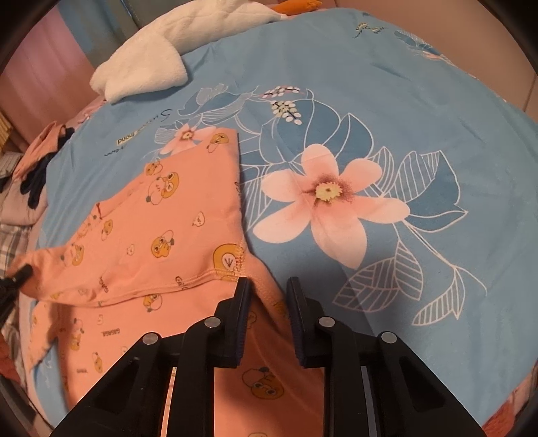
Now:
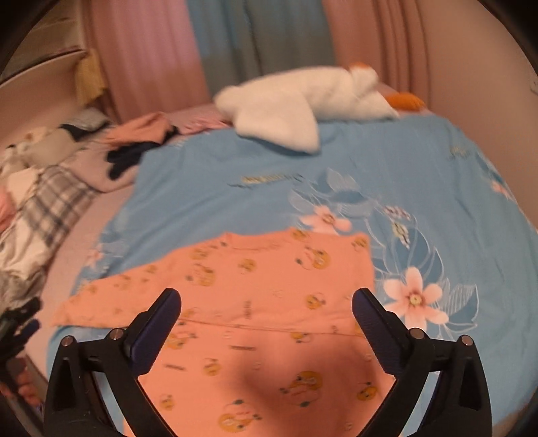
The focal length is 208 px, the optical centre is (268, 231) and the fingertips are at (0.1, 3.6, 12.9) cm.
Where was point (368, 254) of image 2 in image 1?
[228, 151]
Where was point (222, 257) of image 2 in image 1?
[91, 230]
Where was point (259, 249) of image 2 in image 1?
[118, 206]
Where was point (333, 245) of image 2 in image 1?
[184, 160]
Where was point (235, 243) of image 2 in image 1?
[102, 210]
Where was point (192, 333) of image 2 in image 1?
[81, 327]
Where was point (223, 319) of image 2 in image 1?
[86, 299]
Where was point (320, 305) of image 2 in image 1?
[169, 247]
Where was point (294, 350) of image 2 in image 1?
[146, 323]
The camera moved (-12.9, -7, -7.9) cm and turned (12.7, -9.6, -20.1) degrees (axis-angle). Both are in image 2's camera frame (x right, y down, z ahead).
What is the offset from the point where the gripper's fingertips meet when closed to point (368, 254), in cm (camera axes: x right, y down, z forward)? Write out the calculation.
Match in image 1: (228, 151)
Lens distortion: too large to triangulate
Depth by eye ≈ 27.1 cm
Right of the camera ≈ 14.2 cm
Down from the camera ≈ 3.4 cm
From the fingertips = (right, down, depth) - fingertips = (14.2, 3.4, 27.1) - (0.1, 3.6, 12.9) = (14.1, -0.2, 14.2) cm
Between the fingers? no
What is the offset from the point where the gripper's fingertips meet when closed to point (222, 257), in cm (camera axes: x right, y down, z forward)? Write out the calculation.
Match in image 1: (91, 230)
Lens distortion: too large to triangulate
Depth by eye ≈ 33.9 cm
Right of the camera ≈ -7.7 cm
Down from the camera ≈ 4.4 cm
From the fingertips = (right, down, depth) - fingertips = (-7.7, 4.4, 33.9) - (0.1, 3.6, 12.9) = (-7.8, 0.8, 21.0) cm
Between the fingers? no
